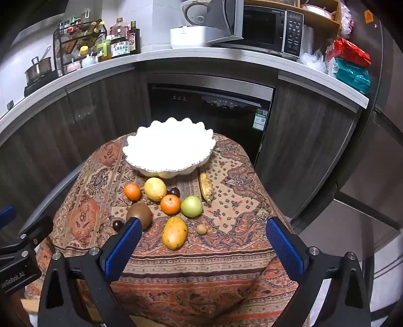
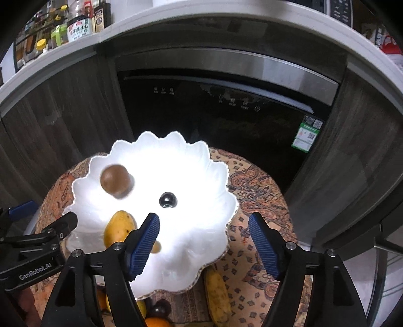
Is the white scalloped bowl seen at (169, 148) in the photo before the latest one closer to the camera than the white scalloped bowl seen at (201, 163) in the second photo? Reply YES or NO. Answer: NO
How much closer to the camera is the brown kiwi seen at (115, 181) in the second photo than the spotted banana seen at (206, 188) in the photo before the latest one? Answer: 156 mm
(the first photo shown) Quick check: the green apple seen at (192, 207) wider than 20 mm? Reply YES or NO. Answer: YES
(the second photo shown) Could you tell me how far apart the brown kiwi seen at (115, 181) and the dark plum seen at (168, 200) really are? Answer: 96 mm
